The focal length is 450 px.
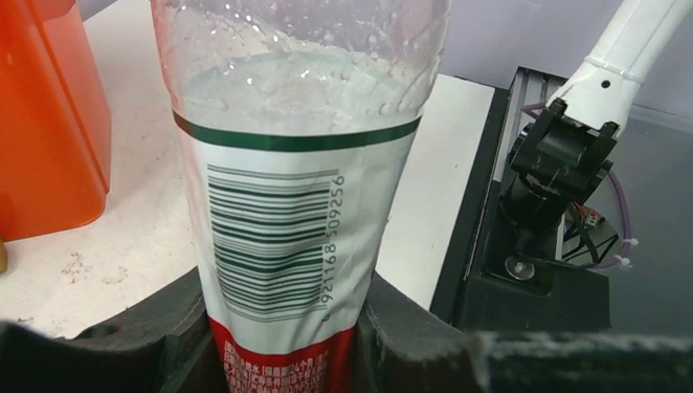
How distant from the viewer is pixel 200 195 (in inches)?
2.67

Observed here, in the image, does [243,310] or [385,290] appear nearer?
[243,310]

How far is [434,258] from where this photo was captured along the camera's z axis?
0.497 metres

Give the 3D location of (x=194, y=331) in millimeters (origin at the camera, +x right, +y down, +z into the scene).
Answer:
(-26, 23, 74)

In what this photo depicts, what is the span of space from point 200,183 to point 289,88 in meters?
0.020

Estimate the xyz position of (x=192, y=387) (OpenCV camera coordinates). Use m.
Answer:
(-0.021, 0.026, 0.061)

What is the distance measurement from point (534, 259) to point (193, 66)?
1.628 feet

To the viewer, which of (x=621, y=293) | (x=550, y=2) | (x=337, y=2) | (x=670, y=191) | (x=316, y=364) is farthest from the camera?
(x=550, y=2)

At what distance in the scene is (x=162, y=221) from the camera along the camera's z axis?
1.621 ft

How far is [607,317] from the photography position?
1.522 feet

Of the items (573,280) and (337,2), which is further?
(573,280)

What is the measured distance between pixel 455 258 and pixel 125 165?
1.346ft

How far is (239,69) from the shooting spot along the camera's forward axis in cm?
6.1

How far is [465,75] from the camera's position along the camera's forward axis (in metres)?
0.774

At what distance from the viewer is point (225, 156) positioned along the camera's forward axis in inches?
2.48

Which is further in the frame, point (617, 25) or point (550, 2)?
point (550, 2)

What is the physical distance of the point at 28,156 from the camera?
0.390 m

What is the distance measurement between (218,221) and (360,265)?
26 mm

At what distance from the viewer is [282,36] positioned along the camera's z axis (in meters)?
0.061

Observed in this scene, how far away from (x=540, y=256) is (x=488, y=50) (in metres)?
0.375

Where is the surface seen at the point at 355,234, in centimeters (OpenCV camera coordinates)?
(0.1, 0.6, 7.4)

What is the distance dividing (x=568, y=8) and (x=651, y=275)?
377mm

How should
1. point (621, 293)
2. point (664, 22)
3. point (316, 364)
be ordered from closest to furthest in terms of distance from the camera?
point (316, 364) → point (664, 22) → point (621, 293)
